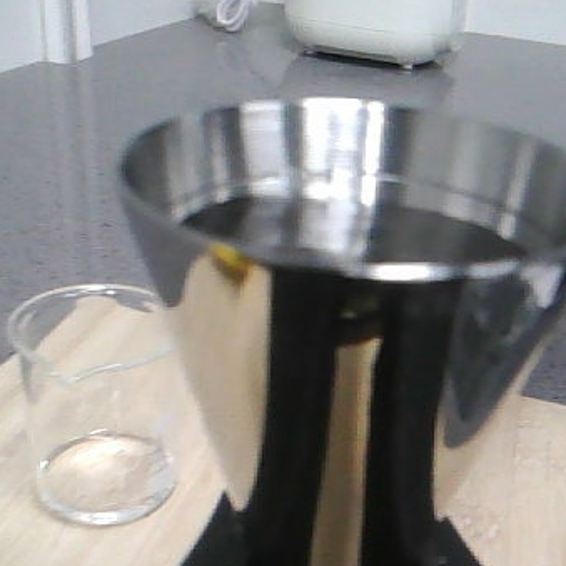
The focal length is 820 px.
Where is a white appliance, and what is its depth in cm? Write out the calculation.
Pixel: (369, 4)
Opposite edges: (286, 8), (464, 8)
Size in pixels = 464 - 286 = 178 px
Actual size ≈ 21.5 cm
Distance from the camera = focal length * actual size / size in pixels = 820 * 21.5 / 178 = 99.0 cm
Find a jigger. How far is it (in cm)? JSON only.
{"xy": [299, 232], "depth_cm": 10.5}
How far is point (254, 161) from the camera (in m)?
0.105
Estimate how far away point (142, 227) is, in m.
0.072
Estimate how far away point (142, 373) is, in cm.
32.7
